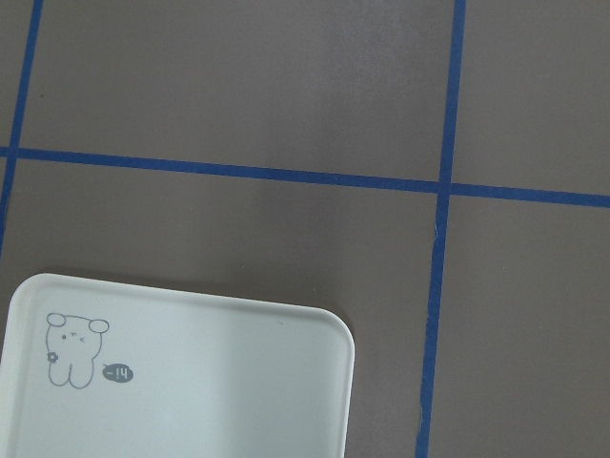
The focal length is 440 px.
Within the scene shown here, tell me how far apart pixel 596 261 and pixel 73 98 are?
49.0 cm

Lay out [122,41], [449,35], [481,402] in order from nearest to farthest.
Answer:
[481,402]
[449,35]
[122,41]

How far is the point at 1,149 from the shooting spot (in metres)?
0.423

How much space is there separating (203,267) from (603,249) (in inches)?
13.41

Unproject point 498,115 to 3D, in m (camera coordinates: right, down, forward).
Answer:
(0.166, -0.096, 0.379)

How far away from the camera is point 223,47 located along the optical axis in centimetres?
40.9

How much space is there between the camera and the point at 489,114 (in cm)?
38.0

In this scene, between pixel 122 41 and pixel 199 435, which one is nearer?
pixel 199 435

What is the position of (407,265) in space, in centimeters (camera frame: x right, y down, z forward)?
(8.8, 3.3, 37.7)

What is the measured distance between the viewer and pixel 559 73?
1.235ft

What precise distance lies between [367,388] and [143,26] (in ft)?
1.283

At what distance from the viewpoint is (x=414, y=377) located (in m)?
0.370

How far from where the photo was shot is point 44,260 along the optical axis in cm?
41.0

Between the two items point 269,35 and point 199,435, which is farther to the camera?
point 269,35

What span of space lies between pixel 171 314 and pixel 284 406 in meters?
0.128

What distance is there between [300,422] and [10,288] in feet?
0.972

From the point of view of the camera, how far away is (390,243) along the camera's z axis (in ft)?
1.248

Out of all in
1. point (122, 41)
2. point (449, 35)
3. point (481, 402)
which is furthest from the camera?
point (122, 41)

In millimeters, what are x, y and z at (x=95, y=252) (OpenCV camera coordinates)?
(-193, 23, 406)

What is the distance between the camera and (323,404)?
1.222 ft

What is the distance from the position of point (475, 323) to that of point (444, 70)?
0.725ft

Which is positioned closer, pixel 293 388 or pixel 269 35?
pixel 293 388

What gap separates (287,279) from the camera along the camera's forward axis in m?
0.387
